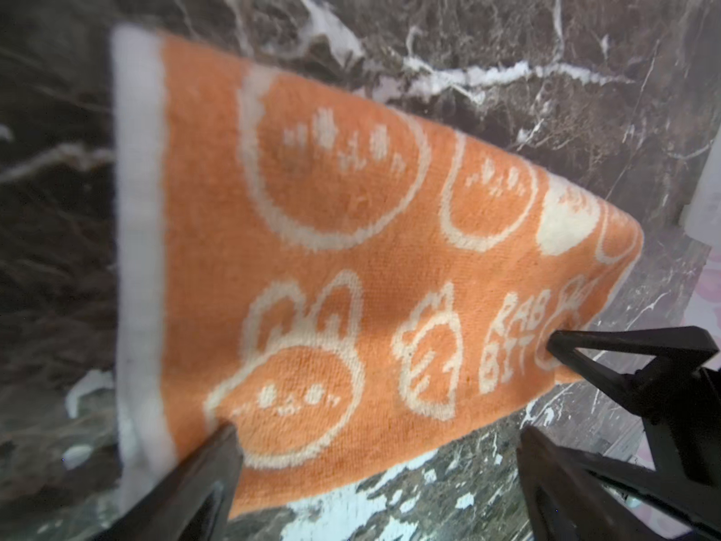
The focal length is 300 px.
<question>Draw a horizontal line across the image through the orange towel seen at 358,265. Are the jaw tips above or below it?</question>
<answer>The jaw tips appear below the orange towel seen at 358,265 in the image.</answer>
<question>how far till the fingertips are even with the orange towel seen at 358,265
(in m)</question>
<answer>Around 0.025 meters forward.</answer>
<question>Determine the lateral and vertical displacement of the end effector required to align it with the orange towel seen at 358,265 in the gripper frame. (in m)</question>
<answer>Go 0.004 meters left and 0.046 meters up.</answer>
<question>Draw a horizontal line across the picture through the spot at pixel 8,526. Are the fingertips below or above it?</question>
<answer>The fingertips appear above the spot at pixel 8,526 in the picture.</answer>
